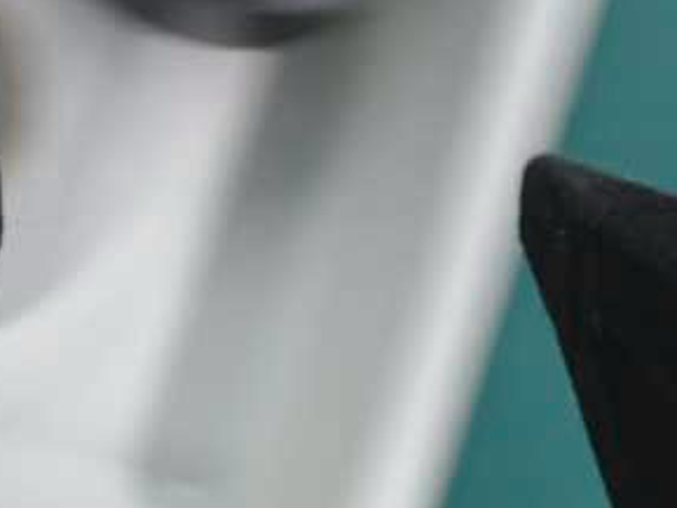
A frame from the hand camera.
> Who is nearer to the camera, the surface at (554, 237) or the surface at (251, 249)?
the surface at (554, 237)
